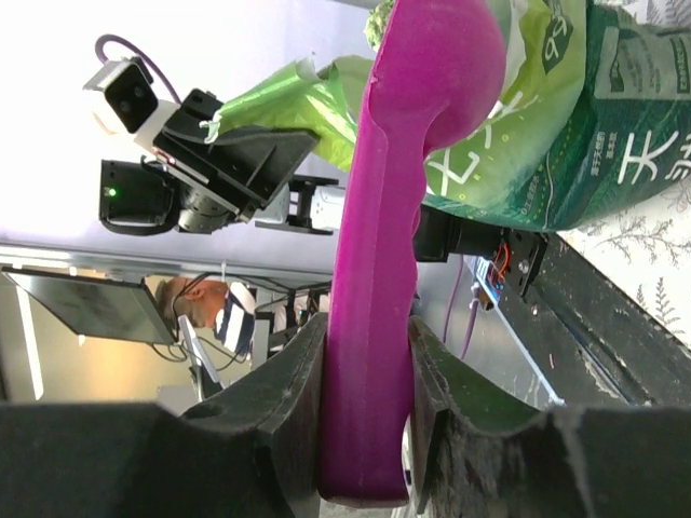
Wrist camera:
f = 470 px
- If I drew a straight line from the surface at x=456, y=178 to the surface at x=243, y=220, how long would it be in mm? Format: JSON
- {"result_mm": 192}
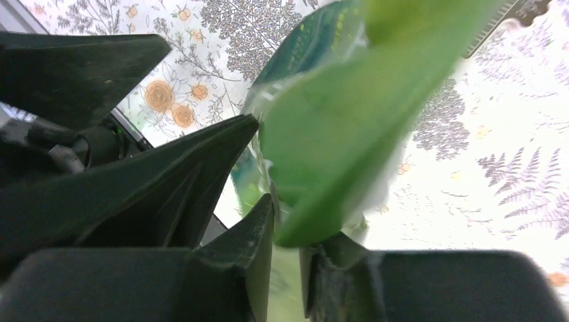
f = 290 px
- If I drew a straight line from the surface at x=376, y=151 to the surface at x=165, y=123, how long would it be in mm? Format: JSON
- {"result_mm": 344}
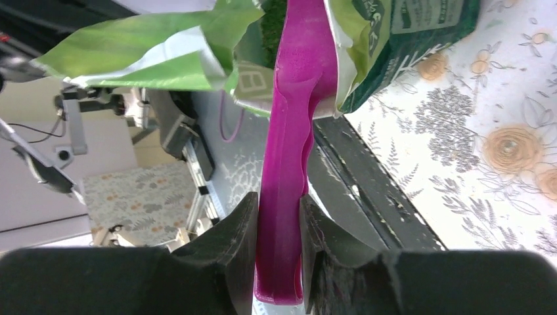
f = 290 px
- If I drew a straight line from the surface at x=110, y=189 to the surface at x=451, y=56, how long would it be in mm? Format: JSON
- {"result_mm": 2331}
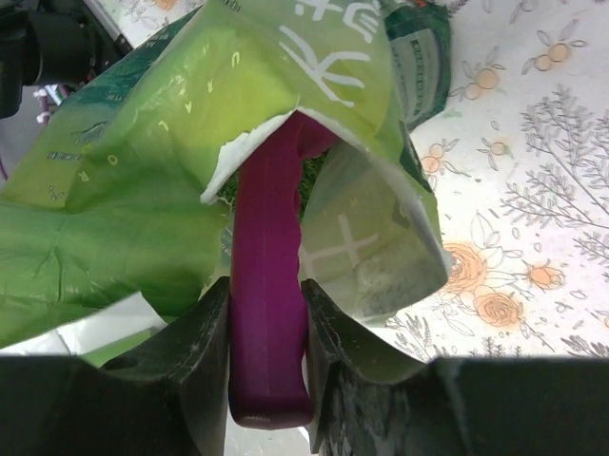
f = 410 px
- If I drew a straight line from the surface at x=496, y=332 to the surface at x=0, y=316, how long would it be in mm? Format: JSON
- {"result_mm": 305}
